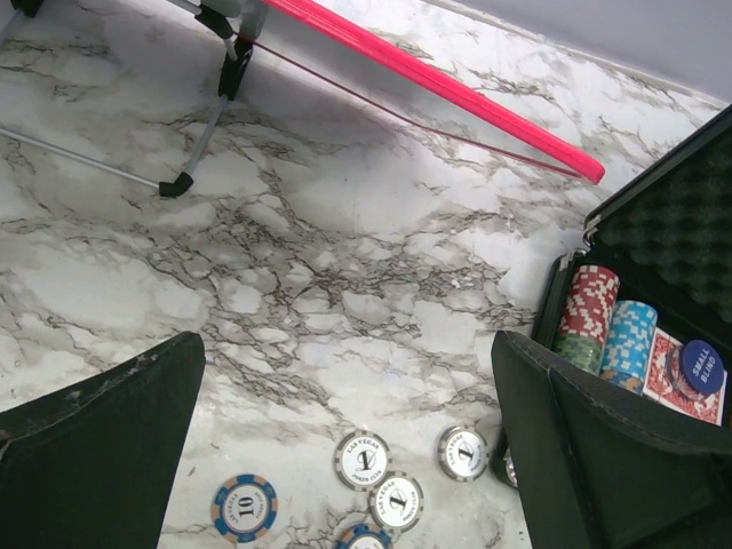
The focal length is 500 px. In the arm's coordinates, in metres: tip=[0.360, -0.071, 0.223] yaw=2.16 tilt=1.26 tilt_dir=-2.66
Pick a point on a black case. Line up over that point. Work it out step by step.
Black case: at (721, 235)
Going straight down, the gripper lands at: (256, 415)
Gap right in the image ≈ 0.339 m
Gap up in the image ≈ 0.138 m
Image right, in the arm's axes = (cos(yaw), sin(yaw)) = (cos(2.16), sin(2.16)) = (-0.556, 0.831)
Image up, in the arm's axes = (-sin(yaw), cos(yaw)) = (-0.831, -0.556)
Move = gap right × image right + gap up × image up = 0.339 × (-0.556, 0.831) + 0.138 × (-0.831, -0.556) = (-0.303, 0.205) m
New position = tip + move = (0.360, -0.071) + (-0.303, 0.205) = (0.057, 0.134) m
Distance to move = √((-0.303)² + 0.205²) = 0.366 m
Lined up before moving (within 0.02 m)? 0.366 ≥ 0.02, so no
